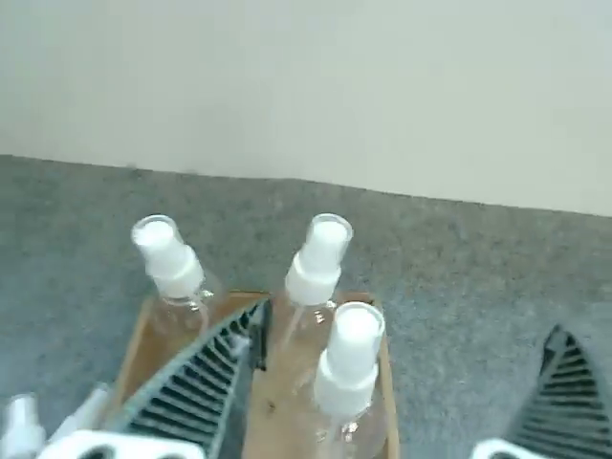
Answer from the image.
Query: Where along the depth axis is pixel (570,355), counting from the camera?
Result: I'd say 0.10 m.
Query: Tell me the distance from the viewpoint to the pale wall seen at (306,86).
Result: Estimated at 0.35 m.
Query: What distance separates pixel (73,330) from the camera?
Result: Estimated at 0.31 m.
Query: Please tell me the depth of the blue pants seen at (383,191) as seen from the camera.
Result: I can't tell, because I don't see any blue pants.
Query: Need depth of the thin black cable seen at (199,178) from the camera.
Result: I don't see any thin black cable in this image.
